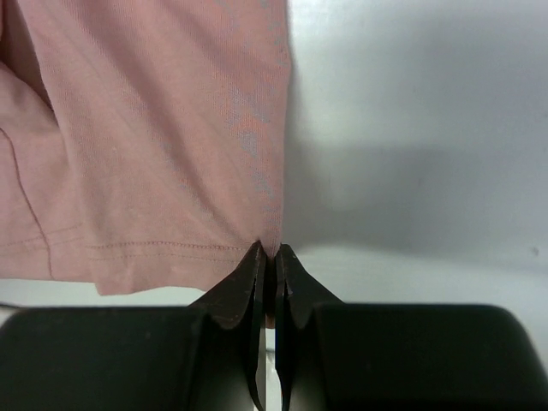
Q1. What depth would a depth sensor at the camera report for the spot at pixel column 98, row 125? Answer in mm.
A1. approx. 145 millimetres

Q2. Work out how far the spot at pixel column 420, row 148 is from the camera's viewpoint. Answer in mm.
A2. approx. 138 millimetres

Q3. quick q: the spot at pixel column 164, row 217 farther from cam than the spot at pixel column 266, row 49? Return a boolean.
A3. true

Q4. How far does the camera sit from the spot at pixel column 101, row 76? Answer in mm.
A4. approx. 134 millimetres

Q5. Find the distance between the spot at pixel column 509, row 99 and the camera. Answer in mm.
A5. approx. 124 millimetres

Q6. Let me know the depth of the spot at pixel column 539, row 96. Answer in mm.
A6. approx. 121 millimetres

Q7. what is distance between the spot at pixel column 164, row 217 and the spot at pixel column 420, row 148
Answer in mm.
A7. approx. 117 millimetres

